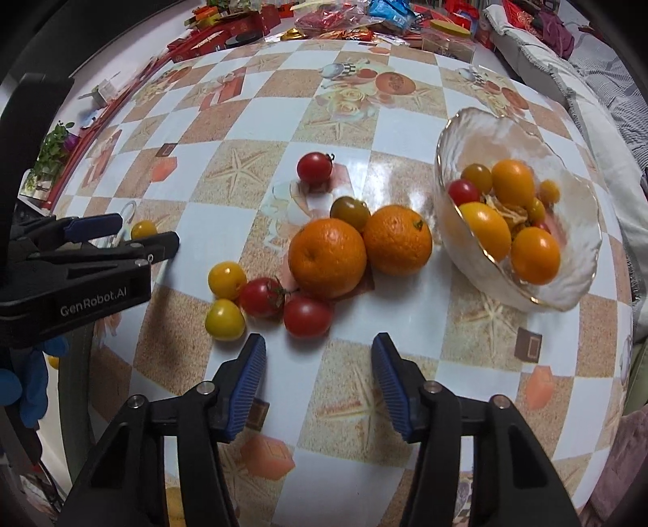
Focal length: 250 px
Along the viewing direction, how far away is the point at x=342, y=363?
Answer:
Depth: 4.9 in.
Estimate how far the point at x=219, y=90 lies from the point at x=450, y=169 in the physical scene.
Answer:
The distance is about 10.6 in.
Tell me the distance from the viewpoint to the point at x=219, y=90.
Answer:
It's about 8.6 in away.
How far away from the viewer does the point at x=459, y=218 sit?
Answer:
Its depth is about 3.5 in.
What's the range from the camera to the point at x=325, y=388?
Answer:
Roughly 4.8 in from the viewpoint.
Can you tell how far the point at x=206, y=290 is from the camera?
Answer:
The depth is 5.7 in.
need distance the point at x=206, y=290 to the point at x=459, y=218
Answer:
Approximately 5.7 in.
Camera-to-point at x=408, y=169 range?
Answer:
Approximately 6.1 in.
